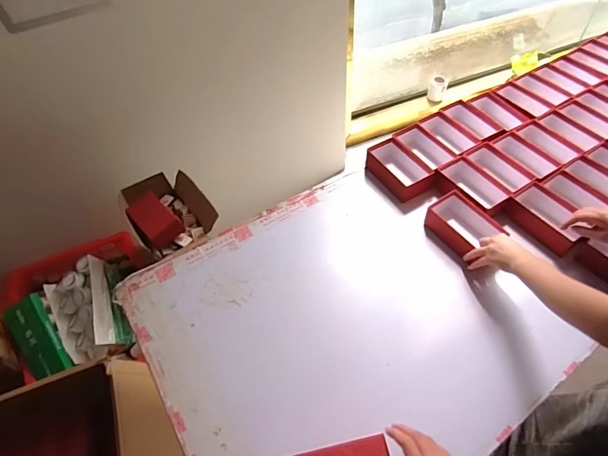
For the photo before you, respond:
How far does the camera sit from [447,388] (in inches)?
25.46

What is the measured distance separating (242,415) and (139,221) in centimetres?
68.6

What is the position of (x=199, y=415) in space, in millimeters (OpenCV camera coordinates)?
(-169, 308, 638)

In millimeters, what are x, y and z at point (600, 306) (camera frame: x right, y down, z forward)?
(383, 102, 459)

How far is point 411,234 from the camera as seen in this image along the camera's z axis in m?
0.852

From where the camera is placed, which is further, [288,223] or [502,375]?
[288,223]

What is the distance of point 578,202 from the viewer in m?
0.840

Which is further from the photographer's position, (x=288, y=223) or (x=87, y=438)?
(x=87, y=438)

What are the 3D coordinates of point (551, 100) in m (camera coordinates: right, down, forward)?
(0.712, -0.365, 1.040)

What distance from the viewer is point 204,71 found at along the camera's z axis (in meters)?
1.295

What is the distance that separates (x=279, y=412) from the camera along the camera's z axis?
0.643m

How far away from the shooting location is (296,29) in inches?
53.84

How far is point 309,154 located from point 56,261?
1.048m

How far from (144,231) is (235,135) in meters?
0.571

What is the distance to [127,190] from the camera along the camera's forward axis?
1189 millimetres

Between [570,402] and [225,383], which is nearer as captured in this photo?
[225,383]

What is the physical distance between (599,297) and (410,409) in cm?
34.8

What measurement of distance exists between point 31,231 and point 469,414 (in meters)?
1.714

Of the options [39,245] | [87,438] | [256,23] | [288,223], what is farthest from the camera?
[39,245]

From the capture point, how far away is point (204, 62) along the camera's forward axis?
1.278 m

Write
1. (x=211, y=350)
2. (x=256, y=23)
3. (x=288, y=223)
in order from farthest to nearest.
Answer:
(x=256, y=23)
(x=288, y=223)
(x=211, y=350)

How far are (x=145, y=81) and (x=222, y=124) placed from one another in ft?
0.993

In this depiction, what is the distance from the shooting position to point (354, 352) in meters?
0.688
